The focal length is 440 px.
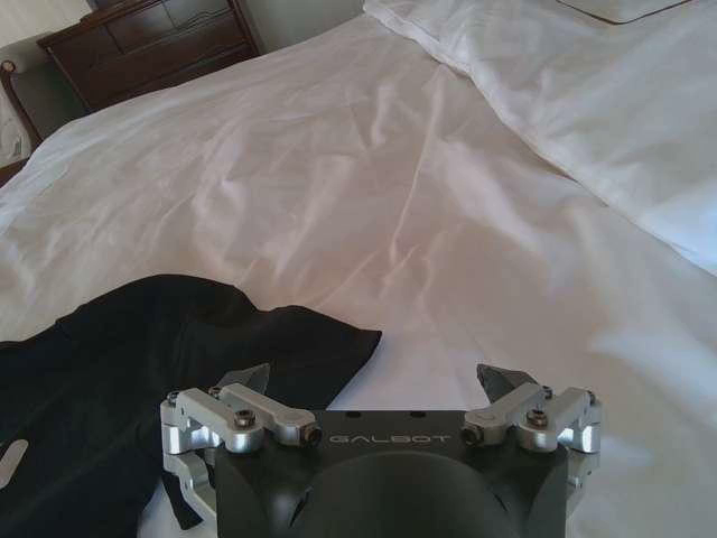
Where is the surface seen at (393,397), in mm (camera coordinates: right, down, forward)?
(26, 78, 273)

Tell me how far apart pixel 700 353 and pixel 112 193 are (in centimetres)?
82.0

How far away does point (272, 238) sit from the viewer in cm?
48.8

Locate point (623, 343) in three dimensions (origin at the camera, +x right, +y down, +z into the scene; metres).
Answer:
(0.159, 0.042, 0.254)

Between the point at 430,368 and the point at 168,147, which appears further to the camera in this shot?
the point at 168,147

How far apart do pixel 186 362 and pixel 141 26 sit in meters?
2.855

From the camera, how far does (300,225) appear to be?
486 millimetres

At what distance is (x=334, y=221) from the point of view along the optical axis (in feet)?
1.535

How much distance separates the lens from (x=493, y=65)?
1.772 ft

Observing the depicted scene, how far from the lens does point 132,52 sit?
2.586 metres

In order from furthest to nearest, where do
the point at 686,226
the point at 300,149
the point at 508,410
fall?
the point at 300,149 > the point at 686,226 > the point at 508,410

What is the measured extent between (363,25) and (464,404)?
122.1 cm

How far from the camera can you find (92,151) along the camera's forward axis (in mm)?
1001

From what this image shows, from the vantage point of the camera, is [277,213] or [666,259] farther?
[277,213]

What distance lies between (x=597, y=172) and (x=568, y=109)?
0.103 meters

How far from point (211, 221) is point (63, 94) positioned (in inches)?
118.29

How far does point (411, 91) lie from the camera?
662 millimetres

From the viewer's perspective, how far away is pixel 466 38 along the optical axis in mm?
619

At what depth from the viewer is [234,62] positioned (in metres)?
2.667

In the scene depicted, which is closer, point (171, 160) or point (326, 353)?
point (326, 353)

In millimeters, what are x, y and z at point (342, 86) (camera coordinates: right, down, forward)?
(-18, -332, 782)

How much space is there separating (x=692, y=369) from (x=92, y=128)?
141.1 cm

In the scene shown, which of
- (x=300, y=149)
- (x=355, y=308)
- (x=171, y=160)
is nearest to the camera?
(x=355, y=308)
